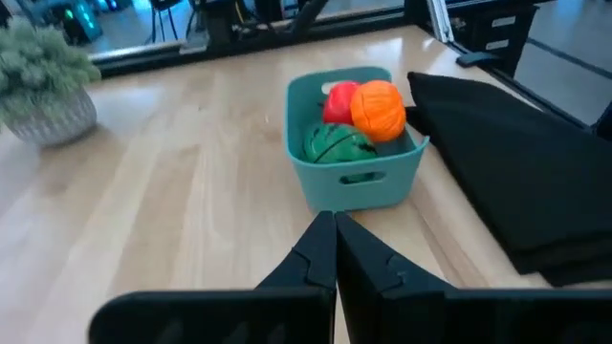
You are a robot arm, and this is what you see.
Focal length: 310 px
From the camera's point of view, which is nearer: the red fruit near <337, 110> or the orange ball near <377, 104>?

the orange ball

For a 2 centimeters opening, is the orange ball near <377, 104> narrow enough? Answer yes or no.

no

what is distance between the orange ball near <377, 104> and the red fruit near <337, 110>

47 millimeters

